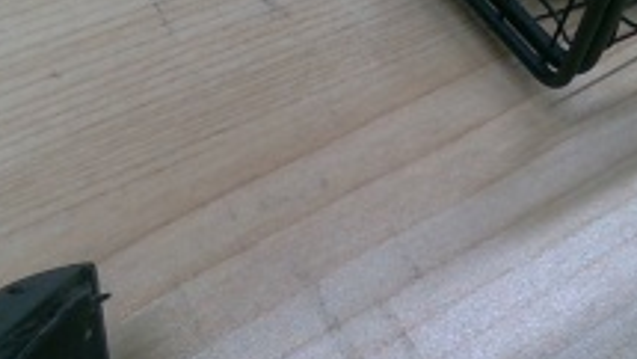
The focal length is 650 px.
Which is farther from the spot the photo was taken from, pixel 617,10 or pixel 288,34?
Pixel 288,34
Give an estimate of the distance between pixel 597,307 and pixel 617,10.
Roughly 45 mm
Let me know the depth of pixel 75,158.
Roughly 119 mm
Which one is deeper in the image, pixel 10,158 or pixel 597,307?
Pixel 10,158
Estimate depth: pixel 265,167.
Roughly 116 mm
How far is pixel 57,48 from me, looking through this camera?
Roughly 133 mm
